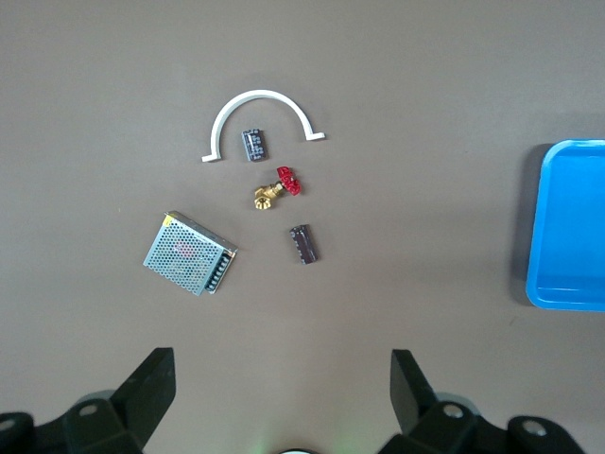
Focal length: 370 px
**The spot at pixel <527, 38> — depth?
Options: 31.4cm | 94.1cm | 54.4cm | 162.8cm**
54.4cm

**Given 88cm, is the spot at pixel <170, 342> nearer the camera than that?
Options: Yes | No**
Yes

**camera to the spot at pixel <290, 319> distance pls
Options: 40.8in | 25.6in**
25.6in

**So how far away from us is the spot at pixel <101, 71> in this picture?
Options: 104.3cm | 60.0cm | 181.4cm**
60.0cm

